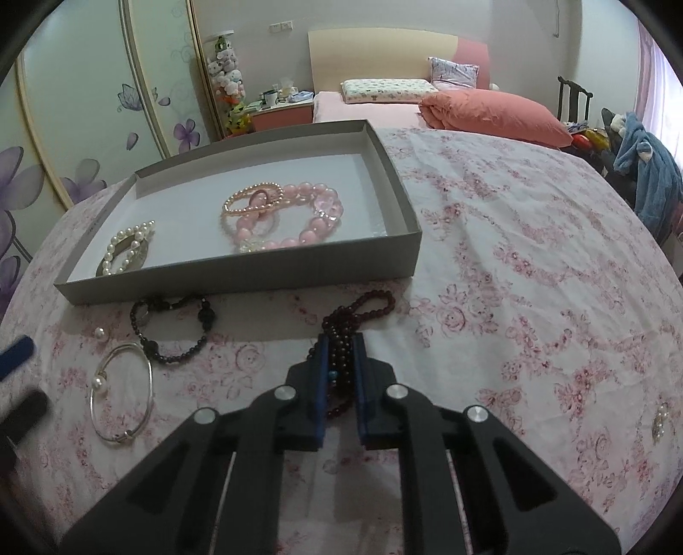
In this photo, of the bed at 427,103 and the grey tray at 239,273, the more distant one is the bed.
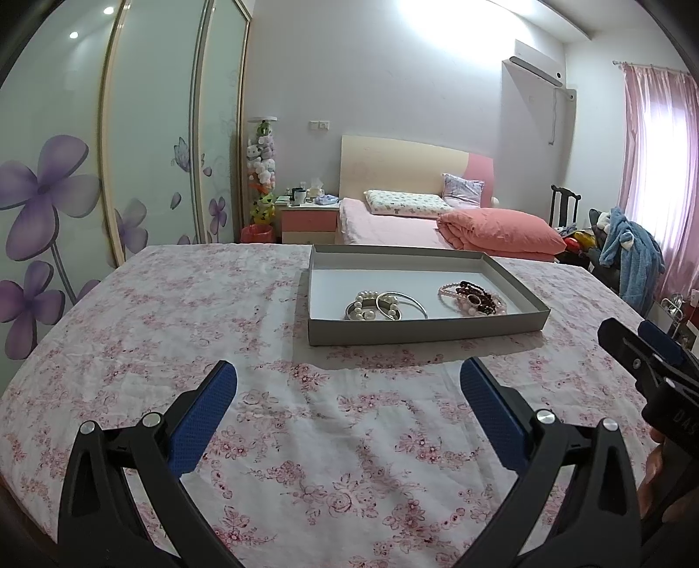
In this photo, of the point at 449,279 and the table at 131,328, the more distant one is the point at 449,279.
